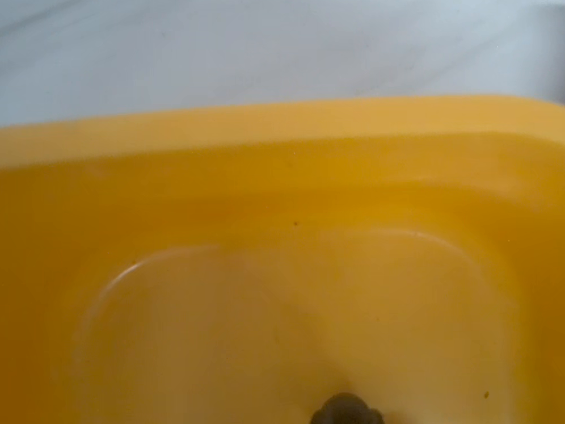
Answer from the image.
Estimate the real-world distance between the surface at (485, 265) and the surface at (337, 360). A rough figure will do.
The distance is about 53 millimeters.

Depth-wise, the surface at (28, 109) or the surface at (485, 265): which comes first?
That's the surface at (485, 265).

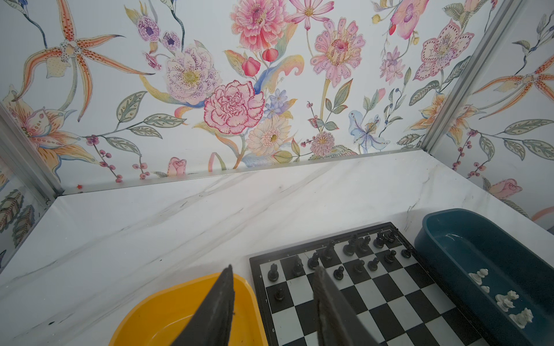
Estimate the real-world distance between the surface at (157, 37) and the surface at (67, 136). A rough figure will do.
The distance is about 287 millimeters.

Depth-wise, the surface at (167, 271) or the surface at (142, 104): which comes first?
That's the surface at (167, 271).

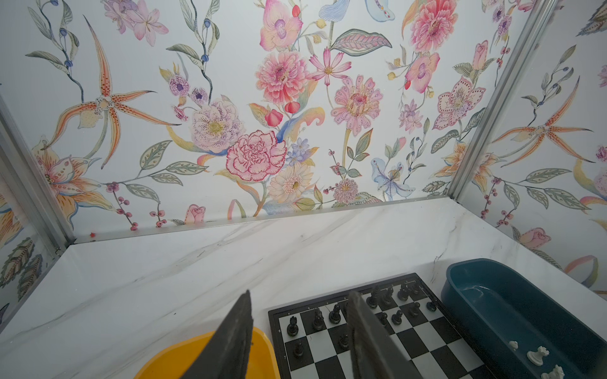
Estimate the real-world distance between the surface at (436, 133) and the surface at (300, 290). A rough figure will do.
The distance is about 640 millimeters.

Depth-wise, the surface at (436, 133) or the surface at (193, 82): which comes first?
That's the surface at (193, 82).

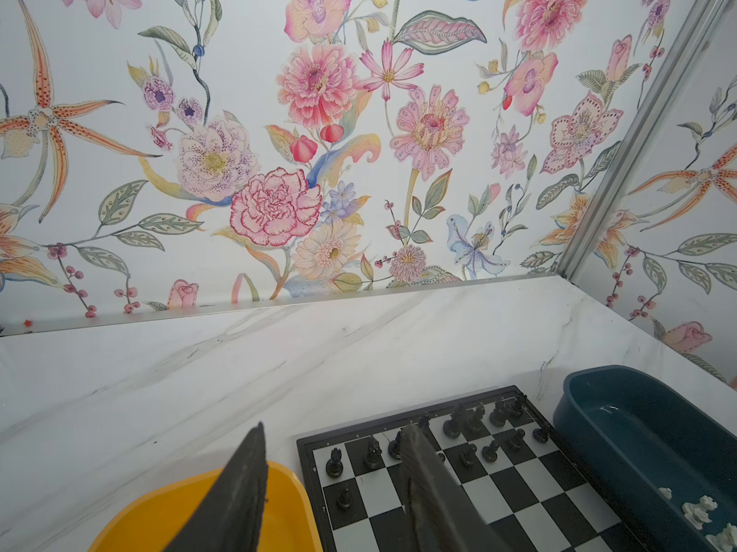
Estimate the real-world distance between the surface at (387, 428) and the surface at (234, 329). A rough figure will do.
The distance is about 278 millimeters.

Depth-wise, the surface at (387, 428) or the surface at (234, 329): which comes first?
That's the surface at (387, 428).

